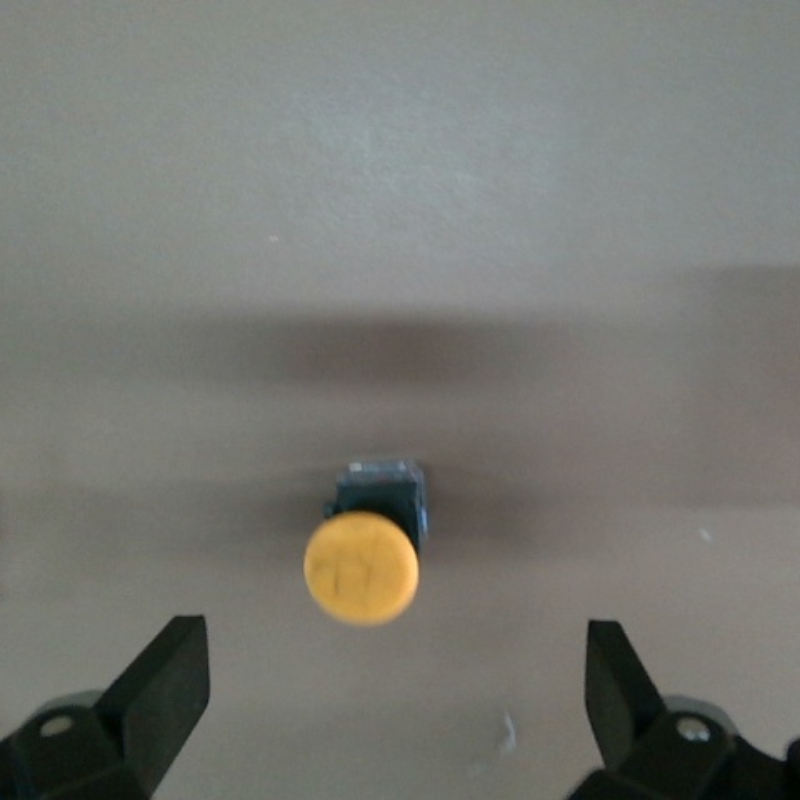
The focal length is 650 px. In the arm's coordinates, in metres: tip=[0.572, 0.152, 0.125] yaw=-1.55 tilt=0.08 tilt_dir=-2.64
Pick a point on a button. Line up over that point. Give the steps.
Button: pixel (360, 565)
Going straight down, the gripper lands at: (405, 553)
Error right in the picture ~ -0.015 m
Error up in the picture ~ -0.004 m
Picture right, in the arm's axes = (cos(yaw), sin(yaw)) = (cos(-1.55), sin(-1.55)) = (0.021, -1.000)
Picture up, in the arm's axes = (-sin(yaw), cos(yaw)) = (1.000, 0.021)
Move = error right * picture right + error up * picture up = -0.015 * (0.021, -1.000) + (-0.004) * (1.000, 0.021) = (-0.004, 0.015) m
New position = tip + move = (0.572, 0.152) + (-0.004, 0.015) = (0.568, 0.167) m
Length of the move = sqrt((-0.004)**2 + 0.015**2) = 0.016 m
Lined up before moving (within 0.02 m)? 0.016 < 0.02, so yes
